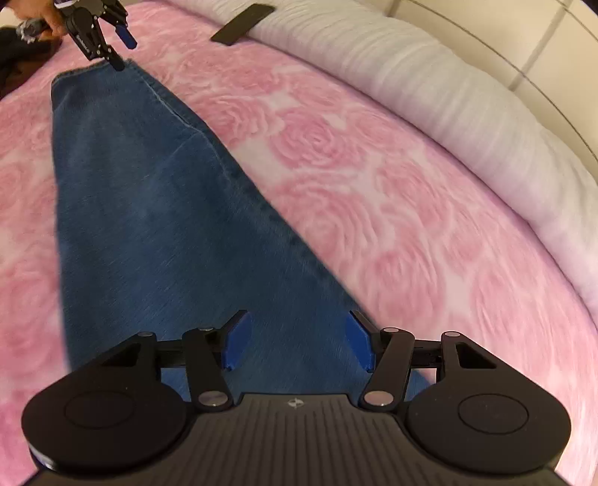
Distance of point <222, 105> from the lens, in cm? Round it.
36 cm
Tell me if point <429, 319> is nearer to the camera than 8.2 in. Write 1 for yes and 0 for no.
0
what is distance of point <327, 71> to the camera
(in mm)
465 mm
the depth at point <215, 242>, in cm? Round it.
24 cm
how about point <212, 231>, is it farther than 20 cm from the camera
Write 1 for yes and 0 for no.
1
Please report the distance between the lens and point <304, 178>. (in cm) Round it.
32 cm
